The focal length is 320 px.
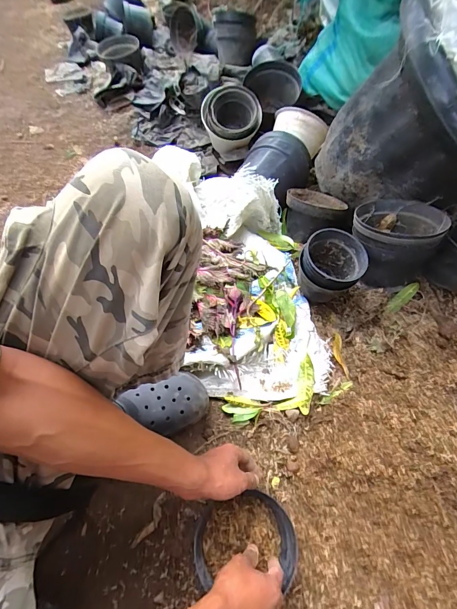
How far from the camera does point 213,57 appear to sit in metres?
1.088

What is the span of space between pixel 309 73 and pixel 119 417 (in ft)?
4.022

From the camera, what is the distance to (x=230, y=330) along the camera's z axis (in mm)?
648

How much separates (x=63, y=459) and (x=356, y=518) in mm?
513

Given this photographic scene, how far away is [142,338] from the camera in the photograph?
284mm

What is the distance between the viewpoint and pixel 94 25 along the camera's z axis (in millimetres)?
1310

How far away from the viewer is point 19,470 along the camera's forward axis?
326 mm

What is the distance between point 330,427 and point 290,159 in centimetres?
68.3

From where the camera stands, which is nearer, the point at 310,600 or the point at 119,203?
the point at 119,203

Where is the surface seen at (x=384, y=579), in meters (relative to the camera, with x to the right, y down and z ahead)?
(0.250, 0.442, 0.517)

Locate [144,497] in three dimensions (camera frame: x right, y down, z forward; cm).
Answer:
(-14.2, 32.6, 54.5)

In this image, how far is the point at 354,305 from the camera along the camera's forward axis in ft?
2.314

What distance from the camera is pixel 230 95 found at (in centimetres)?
93.7

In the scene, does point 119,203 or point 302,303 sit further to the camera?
point 302,303

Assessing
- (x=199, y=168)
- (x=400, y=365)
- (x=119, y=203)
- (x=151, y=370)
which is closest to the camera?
(x=119, y=203)

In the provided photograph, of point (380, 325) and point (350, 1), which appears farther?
point (350, 1)

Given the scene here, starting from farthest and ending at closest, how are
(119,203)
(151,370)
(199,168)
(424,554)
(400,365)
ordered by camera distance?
1. (199,168)
2. (400,365)
3. (424,554)
4. (151,370)
5. (119,203)

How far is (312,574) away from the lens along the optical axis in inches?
20.79

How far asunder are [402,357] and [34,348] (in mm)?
674

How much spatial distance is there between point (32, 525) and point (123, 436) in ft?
0.484

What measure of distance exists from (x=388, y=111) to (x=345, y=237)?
270 millimetres

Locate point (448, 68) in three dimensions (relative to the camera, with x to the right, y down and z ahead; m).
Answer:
(0.365, -0.391, 0.534)

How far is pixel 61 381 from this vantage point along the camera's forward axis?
0.294 m
